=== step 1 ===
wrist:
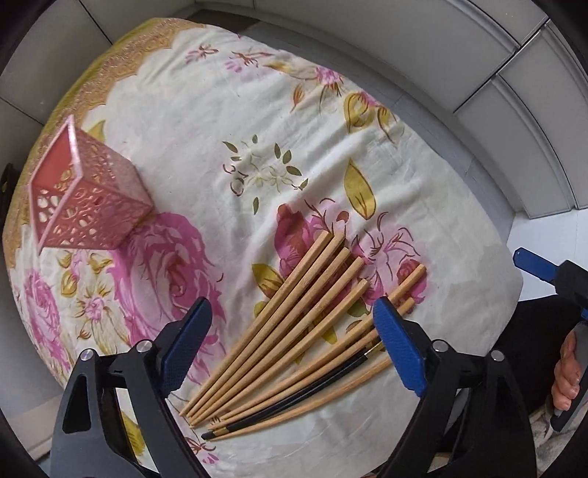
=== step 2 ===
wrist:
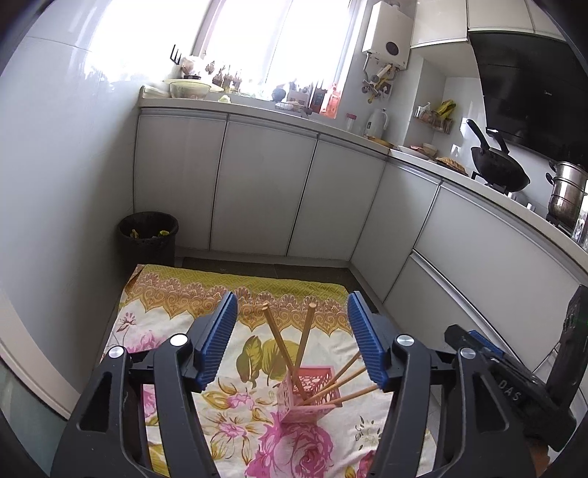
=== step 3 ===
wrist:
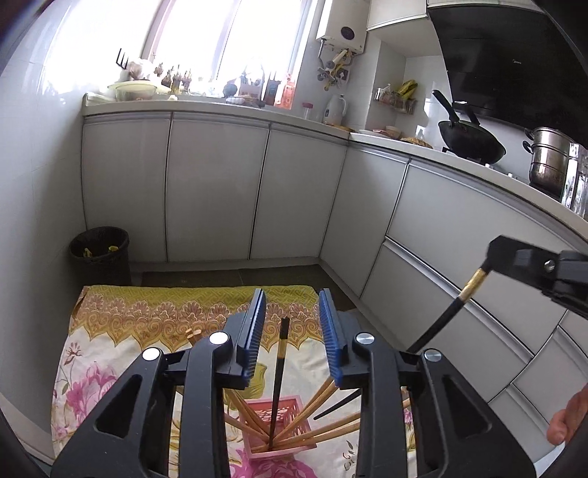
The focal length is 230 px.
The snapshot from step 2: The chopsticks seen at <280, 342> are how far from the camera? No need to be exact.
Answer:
Looks like 288 mm.
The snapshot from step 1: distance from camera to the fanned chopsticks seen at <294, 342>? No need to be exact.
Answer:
175 mm or so.
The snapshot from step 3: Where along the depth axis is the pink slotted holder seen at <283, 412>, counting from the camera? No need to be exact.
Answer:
It's roughly 235 mm from the lens.
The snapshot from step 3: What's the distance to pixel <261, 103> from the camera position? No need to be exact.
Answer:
Maybe 1146 mm.
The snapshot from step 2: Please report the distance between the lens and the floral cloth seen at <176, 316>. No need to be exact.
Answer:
It's about 425 mm away.
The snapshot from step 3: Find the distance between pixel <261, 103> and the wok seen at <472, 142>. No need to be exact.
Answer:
I get 1113 mm.
